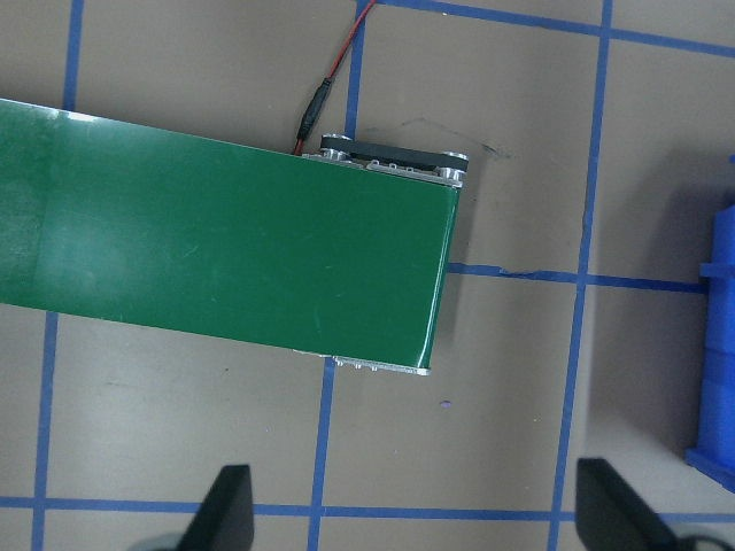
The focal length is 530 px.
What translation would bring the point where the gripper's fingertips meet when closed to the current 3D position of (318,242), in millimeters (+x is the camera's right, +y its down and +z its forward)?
(-55, -83, 257)

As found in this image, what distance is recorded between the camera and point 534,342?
0.519 m

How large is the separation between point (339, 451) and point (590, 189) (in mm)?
350

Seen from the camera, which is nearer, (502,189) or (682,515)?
(502,189)

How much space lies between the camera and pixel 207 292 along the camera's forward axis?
408mm

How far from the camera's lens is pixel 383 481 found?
0.508 metres

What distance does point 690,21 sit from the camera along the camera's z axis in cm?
52.0

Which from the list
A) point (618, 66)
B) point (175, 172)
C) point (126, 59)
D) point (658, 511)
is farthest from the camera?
point (658, 511)

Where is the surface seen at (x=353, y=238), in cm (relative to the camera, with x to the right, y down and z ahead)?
(-1.7, -2.7, 42.0)

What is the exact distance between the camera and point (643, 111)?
52.0 centimetres

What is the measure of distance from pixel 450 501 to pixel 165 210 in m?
0.375

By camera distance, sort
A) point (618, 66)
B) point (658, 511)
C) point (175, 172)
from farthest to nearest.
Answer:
1. point (658, 511)
2. point (618, 66)
3. point (175, 172)

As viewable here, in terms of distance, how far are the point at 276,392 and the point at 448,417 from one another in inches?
6.55

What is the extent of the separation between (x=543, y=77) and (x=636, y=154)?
0.395 ft

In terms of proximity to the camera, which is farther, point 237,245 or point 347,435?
point 347,435

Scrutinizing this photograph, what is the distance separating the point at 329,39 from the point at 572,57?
0.232 m

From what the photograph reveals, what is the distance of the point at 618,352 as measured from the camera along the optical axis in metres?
0.531

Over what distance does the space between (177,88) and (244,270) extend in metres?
0.182

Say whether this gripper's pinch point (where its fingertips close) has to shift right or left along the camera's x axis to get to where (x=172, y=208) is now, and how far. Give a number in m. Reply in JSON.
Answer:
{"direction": "left", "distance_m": 0.164}

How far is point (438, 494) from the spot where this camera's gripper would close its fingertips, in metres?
0.392

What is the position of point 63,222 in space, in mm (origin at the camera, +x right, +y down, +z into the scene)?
(-232, -37, 395)

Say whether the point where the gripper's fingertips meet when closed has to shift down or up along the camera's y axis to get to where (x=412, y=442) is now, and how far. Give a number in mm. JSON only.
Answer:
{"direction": "down", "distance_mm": 104}

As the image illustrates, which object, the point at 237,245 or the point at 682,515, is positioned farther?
the point at 682,515

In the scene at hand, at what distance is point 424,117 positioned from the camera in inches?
19.40

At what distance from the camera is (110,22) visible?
1.488 ft

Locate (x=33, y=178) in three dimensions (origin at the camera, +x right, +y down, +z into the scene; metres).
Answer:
(-0.252, -0.069, 0.391)

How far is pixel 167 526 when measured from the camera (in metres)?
0.485
